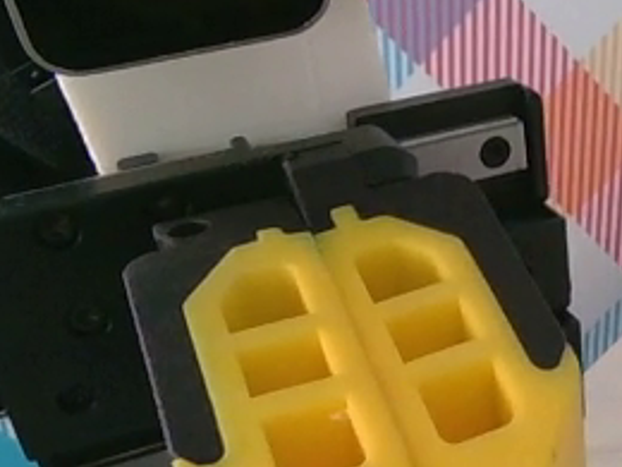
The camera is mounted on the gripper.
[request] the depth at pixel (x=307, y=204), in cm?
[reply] Roughly 14 centimetres
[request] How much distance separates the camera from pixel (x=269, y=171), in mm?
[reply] Roughly 149 millimetres
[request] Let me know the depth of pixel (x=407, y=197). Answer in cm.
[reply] Roughly 14 centimetres
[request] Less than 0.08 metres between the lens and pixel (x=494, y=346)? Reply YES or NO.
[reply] NO
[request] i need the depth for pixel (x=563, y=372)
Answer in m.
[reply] Roughly 0.11 metres
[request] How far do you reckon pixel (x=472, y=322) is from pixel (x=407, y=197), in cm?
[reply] Roughly 3 centimetres
